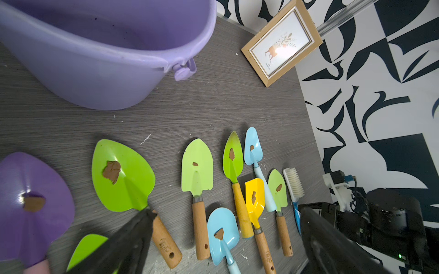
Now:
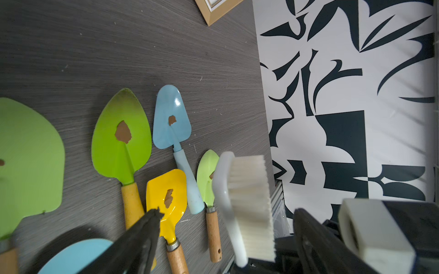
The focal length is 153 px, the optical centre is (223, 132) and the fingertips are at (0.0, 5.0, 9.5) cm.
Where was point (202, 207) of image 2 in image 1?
[274, 207]
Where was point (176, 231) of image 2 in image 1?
[259, 223]
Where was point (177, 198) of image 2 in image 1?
[258, 199]
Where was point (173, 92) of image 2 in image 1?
[253, 131]
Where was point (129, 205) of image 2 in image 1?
[238, 194]
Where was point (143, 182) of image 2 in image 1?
[240, 184]
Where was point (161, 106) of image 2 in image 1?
[247, 140]
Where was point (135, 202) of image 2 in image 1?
[240, 193]
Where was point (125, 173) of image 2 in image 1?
[233, 176]
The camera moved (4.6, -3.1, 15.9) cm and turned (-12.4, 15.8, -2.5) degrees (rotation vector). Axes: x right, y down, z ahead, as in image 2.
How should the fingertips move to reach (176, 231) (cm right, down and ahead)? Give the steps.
Same point in image 1: (259, 223)
Lens distortion: small
With the camera's turn undone = (259, 223) rotated by (12.4, -15.8, 2.5) degrees = (212, 182)
Disparity in y = 182 - 231 = -49 px
Pixels from centre = 182 - 132 = 50 px
Depth = (focal length * move down - pixels from centre * move ahead) / disparity = (153 * (-3.1) - 50 * 15.9) / (-49) = (-474.3 - 795) / (-49) = -1269.3 / (-49) = 25.9 cm
Right of the camera: about -7.9 cm
Down from the camera: about 15.8 cm
Offset = (right, down, depth) - fingertips = (-7.9, 15.8, 25.9) - (0.0, 5.0, 9.5) = (-7.9, 10.8, 16.4) cm
Between the fingers? no
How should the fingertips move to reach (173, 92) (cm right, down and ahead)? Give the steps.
Same point in image 1: (253, 131)
Lens distortion: small
With the camera's turn undone = (253, 131) rotated by (12.4, -15.8, 2.5) degrees = (211, 98)
Disparity in x = 211 - 173 = 38 px
Pixels from centre = 211 - 223 = -12 px
Depth = (focal length * move right - pixels from centre * move ahead) / disparity = (153 * 4.6 - (-12) * 15.9) / 38 = (703.8 - (-190.8)) / 38 = 894.6 / 38 = 23.5 cm
Right of the camera: about -7.7 cm
Down from the camera: about -5.8 cm
Offset = (right, down, depth) - fingertips = (-7.7, -5.8, 23.5) - (0.0, 5.0, 9.5) = (-7.7, -10.8, 14.0) cm
Between the fingers? no
